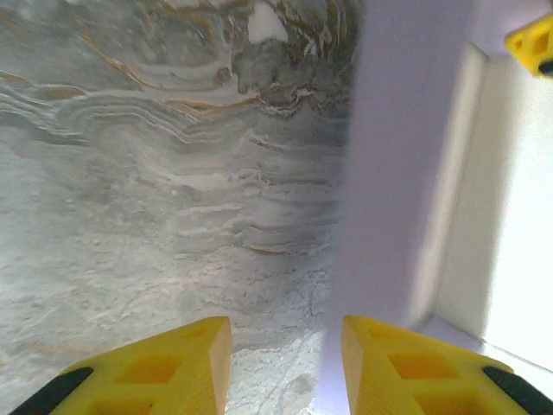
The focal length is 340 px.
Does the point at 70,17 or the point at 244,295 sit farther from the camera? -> the point at 244,295
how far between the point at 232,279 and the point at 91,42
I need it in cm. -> about 12.1 cm
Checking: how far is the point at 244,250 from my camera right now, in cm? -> about 17.8 cm
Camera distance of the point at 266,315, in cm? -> about 19.4 cm
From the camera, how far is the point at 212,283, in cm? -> about 17.2 cm
